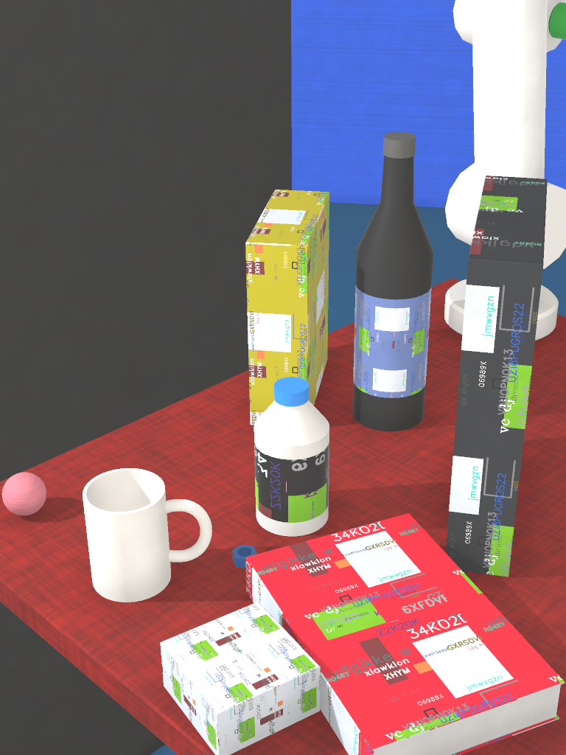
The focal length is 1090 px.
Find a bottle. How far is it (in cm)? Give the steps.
Location: (393, 301)
Edge pixels: (389, 431), (398, 132)
Size in the image = √((398 − 389)² + (431 − 132)²) = 299 px
Physical size ≈ 30.5 cm
Distance = focal length × physical size ÷ size in the image = 1090 × 30.5 ÷ 299 = 111.2 cm
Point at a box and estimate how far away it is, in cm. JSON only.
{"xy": [287, 294], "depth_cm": 106.9}
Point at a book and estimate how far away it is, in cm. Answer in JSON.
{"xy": [403, 642], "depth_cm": 80.1}
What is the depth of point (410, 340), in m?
1.088
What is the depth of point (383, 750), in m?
0.720
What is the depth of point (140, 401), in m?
1.604
